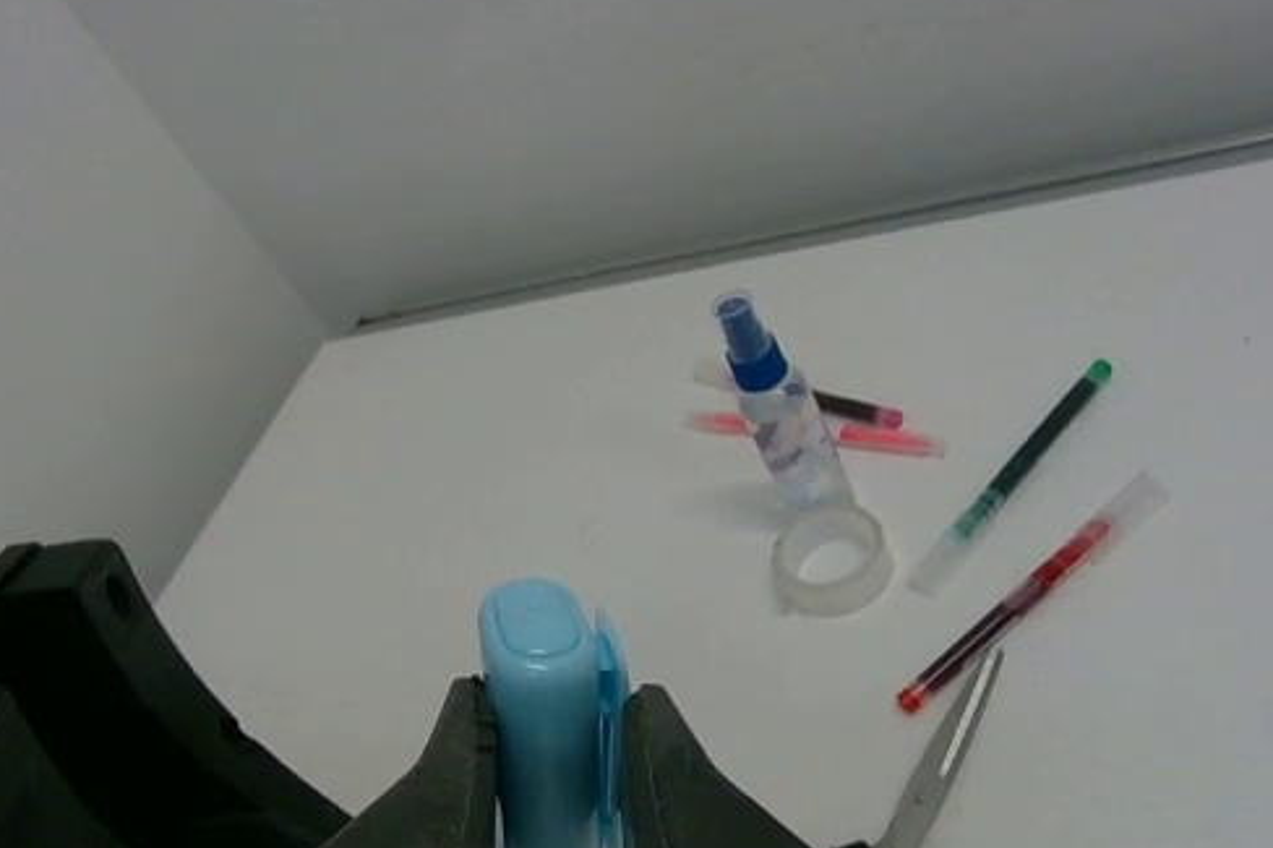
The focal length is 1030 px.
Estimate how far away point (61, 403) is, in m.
0.768
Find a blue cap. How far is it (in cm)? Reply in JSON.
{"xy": [757, 361], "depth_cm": 42.0}
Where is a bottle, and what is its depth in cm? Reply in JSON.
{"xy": [796, 447], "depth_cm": 44.5}
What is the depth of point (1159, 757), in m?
0.352
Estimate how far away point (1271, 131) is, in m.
0.540
